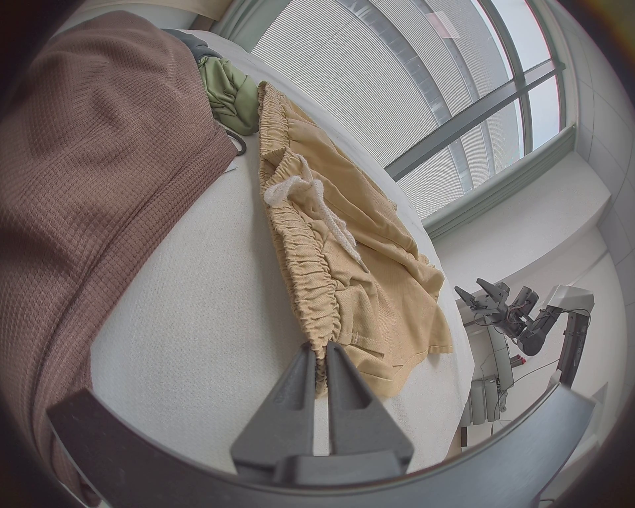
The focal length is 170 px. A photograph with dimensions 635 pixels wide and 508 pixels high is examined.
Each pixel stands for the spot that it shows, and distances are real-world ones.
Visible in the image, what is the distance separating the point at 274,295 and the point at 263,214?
0.224ft

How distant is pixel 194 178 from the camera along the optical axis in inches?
3.39

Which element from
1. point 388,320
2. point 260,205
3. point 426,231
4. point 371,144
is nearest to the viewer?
point 260,205

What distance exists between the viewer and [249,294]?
0.098 metres

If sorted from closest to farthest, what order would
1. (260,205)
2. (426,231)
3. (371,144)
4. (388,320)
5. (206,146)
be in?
1. (206,146)
2. (260,205)
3. (388,320)
4. (371,144)
5. (426,231)

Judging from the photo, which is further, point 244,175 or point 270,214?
point 244,175

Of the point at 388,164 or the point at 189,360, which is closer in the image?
the point at 189,360

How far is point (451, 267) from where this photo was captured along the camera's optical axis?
167.0 cm

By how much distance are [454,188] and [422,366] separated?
1889 mm

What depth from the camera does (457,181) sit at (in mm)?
1305

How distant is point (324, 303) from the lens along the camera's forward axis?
0.305 feet

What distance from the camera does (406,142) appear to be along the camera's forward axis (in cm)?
114.2

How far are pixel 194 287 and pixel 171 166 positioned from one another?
0.067 meters

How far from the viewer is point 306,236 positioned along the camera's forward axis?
11.1 centimetres

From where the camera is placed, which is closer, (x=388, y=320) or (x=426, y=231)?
(x=388, y=320)

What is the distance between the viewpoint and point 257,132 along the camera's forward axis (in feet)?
0.613

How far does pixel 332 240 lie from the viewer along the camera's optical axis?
12.6cm

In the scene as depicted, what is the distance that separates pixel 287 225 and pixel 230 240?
0.040 meters

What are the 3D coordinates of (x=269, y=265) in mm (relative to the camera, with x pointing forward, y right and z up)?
(119, -34, -7)

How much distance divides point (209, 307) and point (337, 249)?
9.1 centimetres

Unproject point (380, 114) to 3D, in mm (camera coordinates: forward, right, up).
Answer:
(955, 443, 981)

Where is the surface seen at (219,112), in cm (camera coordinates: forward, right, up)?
(13.9, -10.9, 15.8)

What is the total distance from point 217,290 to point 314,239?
68 mm
